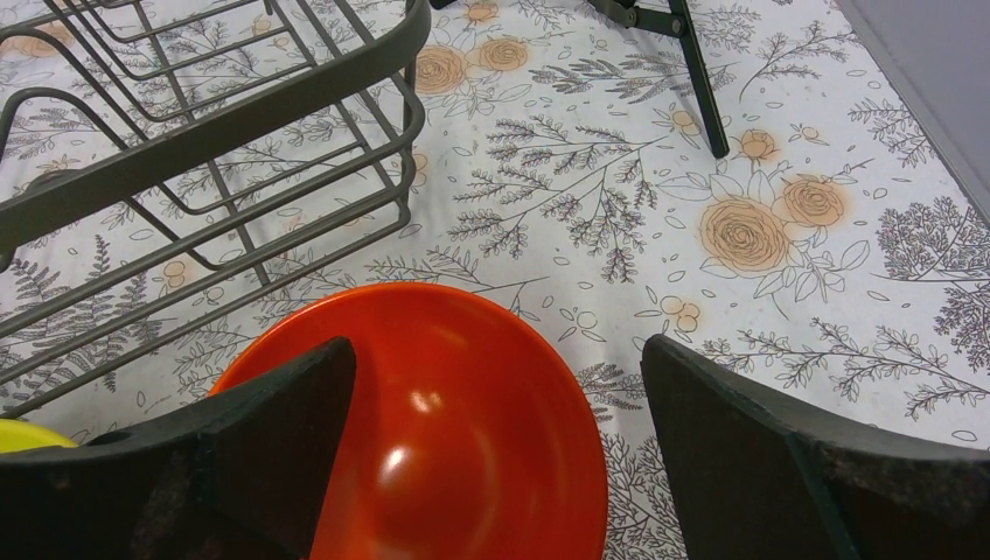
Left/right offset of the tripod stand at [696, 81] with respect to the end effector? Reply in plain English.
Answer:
That's 3.7 in right.
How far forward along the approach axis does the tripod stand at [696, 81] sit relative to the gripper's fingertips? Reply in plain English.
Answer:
Looks like 5.8 in.
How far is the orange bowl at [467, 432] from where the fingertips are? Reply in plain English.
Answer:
1.4 in, roughly.
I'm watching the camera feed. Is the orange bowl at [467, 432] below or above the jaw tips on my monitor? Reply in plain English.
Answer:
The orange bowl at [467, 432] appears below the jaw tips in the photo.
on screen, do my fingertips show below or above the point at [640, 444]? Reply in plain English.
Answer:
The fingertips appear above the point at [640, 444] in the 2D image.
